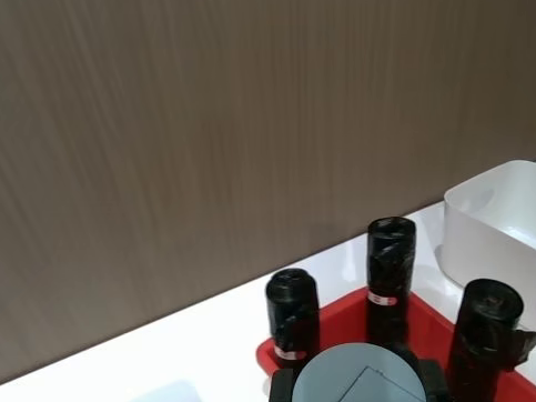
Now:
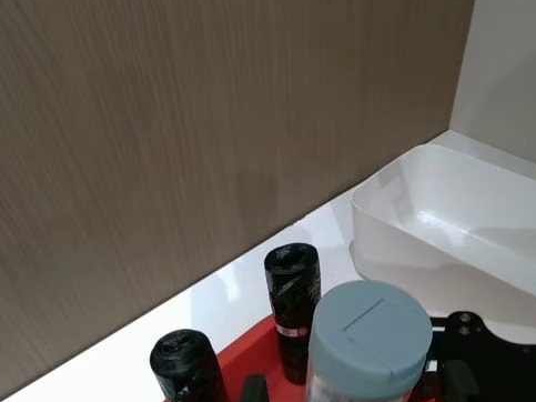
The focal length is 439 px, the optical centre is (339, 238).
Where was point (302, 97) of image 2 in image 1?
[407, 104]
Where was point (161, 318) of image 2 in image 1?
[258, 288]
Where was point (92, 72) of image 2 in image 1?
[244, 58]
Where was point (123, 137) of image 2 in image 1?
[257, 116]
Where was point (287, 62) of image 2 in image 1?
[399, 71]
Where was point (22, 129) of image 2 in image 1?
[186, 98]
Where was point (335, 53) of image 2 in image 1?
[442, 68]
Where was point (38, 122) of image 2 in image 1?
[198, 94]
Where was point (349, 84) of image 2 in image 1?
[450, 99]
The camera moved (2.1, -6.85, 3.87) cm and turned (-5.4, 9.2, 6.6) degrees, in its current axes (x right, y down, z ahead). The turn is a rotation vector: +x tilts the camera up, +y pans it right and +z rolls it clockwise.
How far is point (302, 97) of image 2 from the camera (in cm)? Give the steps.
In image 1: (407, 104)
Lens distortion: small
Corrected for the turn = (407, 104) rotated by (5.4, -9.2, -6.6) degrees = (319, 56)
Disparity in y = 56 - 97 = -41 px
Pixels from centre = 56 - 238 = -182 px
Depth = (focal length * move down - pixels from centre * move ahead) / disparity = (439 * (-6.85) - (-182) * 3.87) / (-41) = (-3007.15 - (-704.34)) / (-41) = -2302.81 / (-41) = 56.2 cm
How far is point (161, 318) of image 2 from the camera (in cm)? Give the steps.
In image 1: (258, 288)
Lens distortion: small
Corrected for the turn = (258, 288) rotated by (5.4, -9.2, -6.6) degrees = (187, 261)
Disparity in y = 261 - 318 = -57 px
Pixels from centre = 261 - 238 = 23 px
Depth = (focal length * move down - pixels from centre * move ahead) / disparity = (439 * (-6.85) - 23 * 3.87) / (-57) = (-3007.15 - 89.01) / (-57) = -3096.16 / (-57) = 54.3 cm
